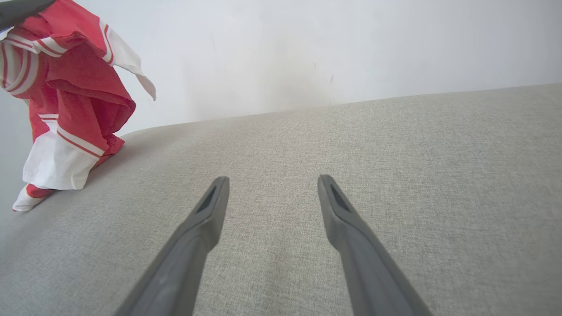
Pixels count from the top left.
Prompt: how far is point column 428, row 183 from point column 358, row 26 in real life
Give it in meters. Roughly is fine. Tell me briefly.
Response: Around 0.40 m.

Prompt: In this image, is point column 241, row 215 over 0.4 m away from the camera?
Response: no

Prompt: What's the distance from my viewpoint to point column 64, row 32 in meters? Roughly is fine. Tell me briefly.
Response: About 0.26 m.

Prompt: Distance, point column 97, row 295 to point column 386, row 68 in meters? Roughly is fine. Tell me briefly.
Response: roughly 0.57 m

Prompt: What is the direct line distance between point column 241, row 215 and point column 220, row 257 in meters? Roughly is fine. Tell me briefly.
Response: Best guess: 0.04 m.

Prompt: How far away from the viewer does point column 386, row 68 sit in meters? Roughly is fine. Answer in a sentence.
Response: Point column 386, row 68 sits about 0.48 m away.

